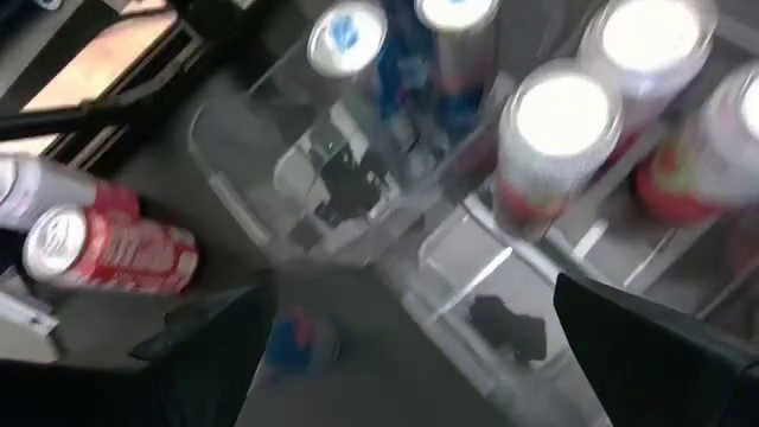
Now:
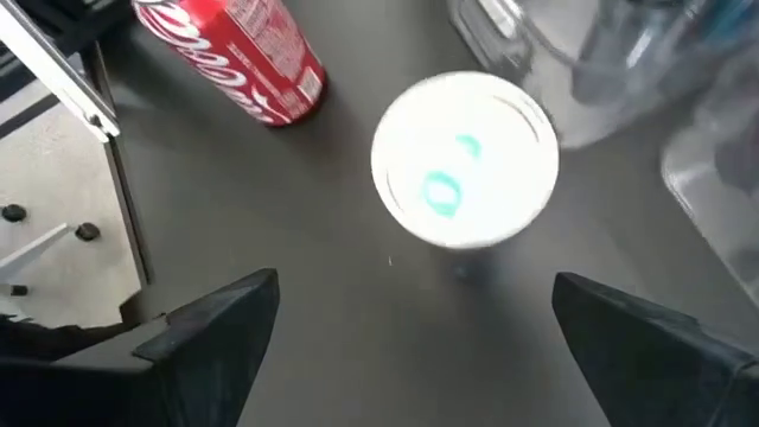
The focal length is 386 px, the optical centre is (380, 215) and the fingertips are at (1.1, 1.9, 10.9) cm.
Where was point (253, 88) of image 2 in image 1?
[143, 285]
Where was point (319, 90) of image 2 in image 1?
[197, 261]
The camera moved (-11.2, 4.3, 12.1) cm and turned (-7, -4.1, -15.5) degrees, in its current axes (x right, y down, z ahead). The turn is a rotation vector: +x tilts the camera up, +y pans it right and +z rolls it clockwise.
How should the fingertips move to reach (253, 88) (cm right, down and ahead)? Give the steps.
In image 1: (143, 285)
Lens distortion: small
Without the rotation = (143, 285) rotated by (7, 4.1, 15.5) degrees = (177, 177)
Parallax in y = 177 − 88 = 89 px
Pixels from centre = 177 − 215 = -38 px
Depth = (focal length × move down − pixels from centre × move ahead) ÷ parallax = (386 × 4.3 − (-38) × 12.1) ÷ 89 = (1659.8 − (-459.8)) ÷ 89 = 2119.6 ÷ 89 = 23.8 cm
Right of the camera = (x − centre x) × depth ÷ focal length = (253 − 380) × 23.8 ÷ 386 = -7.8 cm
Down from the camera = (y − centre y) × depth ÷ focal length = (88 − 215) × 23.8 ÷ 386 = -7.8 cm
Offset = (right, down, depth) − fingertips = (-7.8, -7.8, 23.8) − (1.1, 1.9, 10.9) = (-8.9, -9.7, 12.9) cm
Is that point where the fingertips would close? no
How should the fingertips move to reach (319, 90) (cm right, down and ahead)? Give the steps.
In image 1: (197, 261)
Lens distortion: small
Without the rotation = (197, 261) rotated by (7, 4.1, 15.5) degrees = (230, 168)
Parallax in x = 230 − 319 = -89 px
Pixels from centre = 230 − 380 = -150 px
Depth = (focal length × move right − pixels from centre × move ahead) ÷ parallax = (386 × (-11.2) − (-150) × 12.1) ÷ (-89) = (-4323.2 − (-1815)) ÷ (-89) = -2508.2 ÷ (-89) = 28.2 cm
Right of the camera = (x − centre x) × depth ÷ focal length = (319 − 380) × 28.2 ÷ 386 = -4.5 cm
Down from the camera = (y − centre y) × depth ÷ focal length = (90 − 215) × 28.2 ÷ 386 = -9.1 cm
Offset = (right, down, depth) − fingertips = (-4.5, -9.1, 28.2) − (1.1, 1.9, 10.9) = (-5.6, -11.0, 17.3) cm
Is that point where the fingertips would close? no
